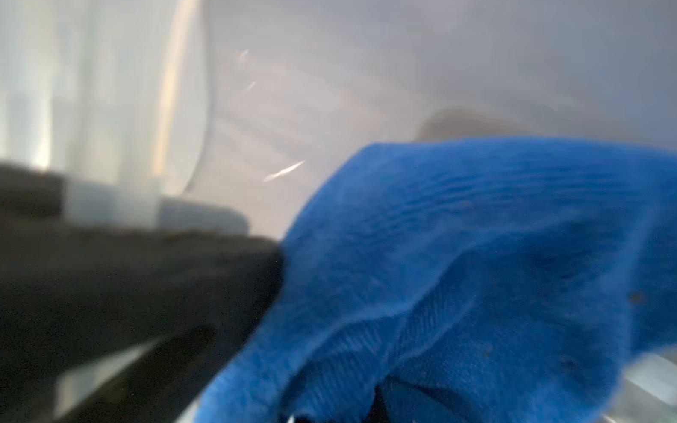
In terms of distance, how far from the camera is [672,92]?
0.073 m

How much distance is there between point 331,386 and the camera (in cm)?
7.2

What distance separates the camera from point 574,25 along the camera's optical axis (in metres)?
0.081

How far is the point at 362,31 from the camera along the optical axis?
0.114 metres

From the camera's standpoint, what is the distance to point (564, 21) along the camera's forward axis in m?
0.082

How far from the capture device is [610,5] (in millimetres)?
77

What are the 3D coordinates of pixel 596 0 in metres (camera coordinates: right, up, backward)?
(0.074, 0.056, -0.078)

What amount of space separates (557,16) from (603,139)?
0.122 feet

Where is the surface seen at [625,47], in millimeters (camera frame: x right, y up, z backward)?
(81, 43, -76)

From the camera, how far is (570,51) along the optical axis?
0.083 metres

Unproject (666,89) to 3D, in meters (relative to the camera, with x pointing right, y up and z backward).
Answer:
(0.089, 0.031, -0.073)

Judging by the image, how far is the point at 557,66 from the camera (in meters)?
0.084

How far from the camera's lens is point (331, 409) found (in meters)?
0.072
